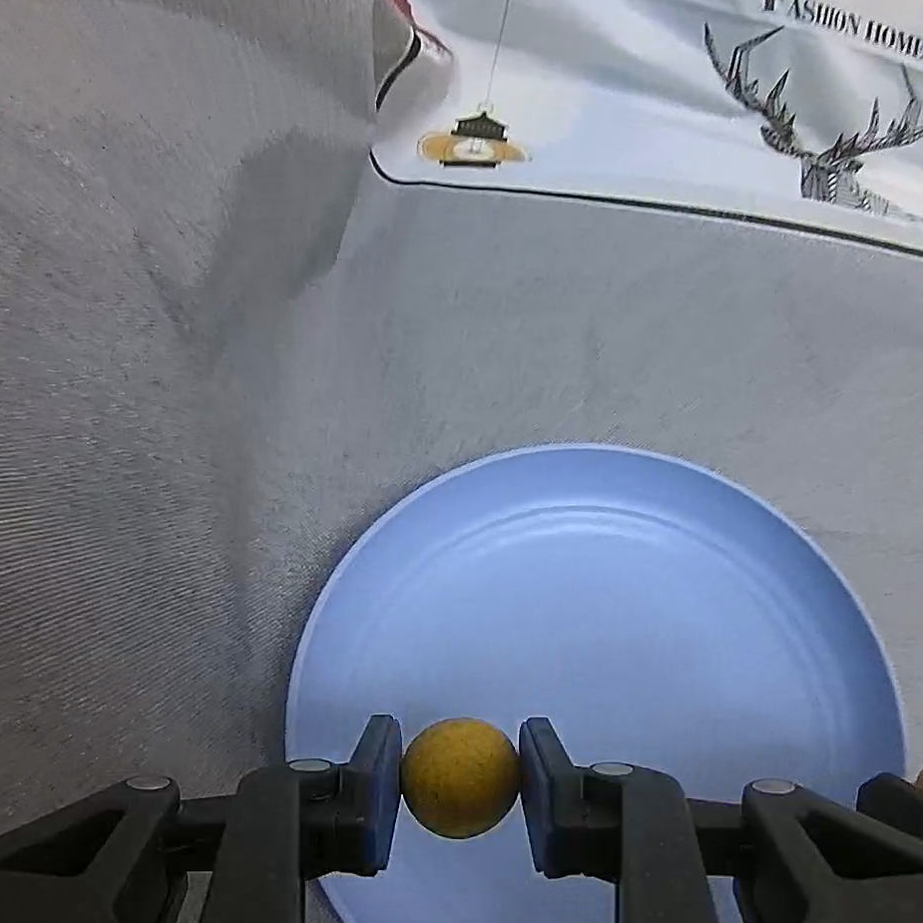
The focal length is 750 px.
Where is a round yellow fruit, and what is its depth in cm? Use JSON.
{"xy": [460, 789], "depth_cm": 12.3}
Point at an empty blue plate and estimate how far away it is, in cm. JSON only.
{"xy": [615, 588], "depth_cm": 24.9}
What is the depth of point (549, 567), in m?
0.249
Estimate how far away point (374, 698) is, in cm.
21.7
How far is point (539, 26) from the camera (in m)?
0.380
